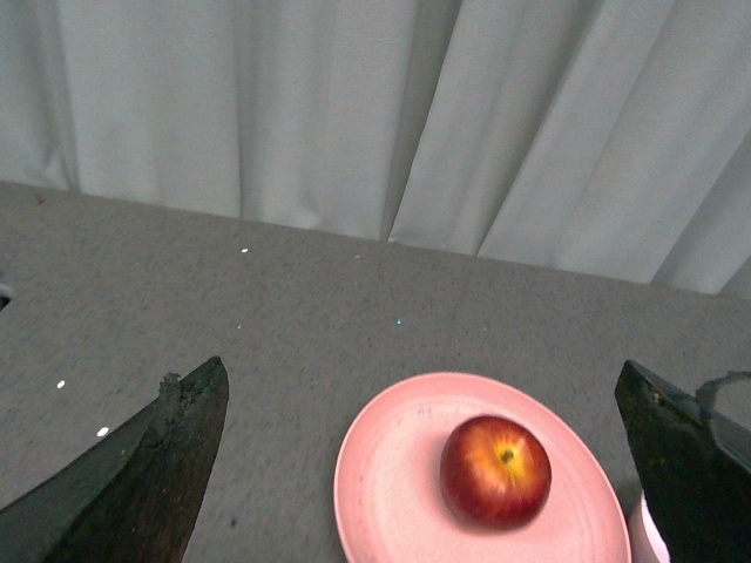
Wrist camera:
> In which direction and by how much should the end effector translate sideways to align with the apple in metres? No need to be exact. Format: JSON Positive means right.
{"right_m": 0.07}
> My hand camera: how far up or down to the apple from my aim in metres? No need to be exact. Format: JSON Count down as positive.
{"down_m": 0.20}
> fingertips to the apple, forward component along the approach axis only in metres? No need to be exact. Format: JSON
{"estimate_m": 0.13}
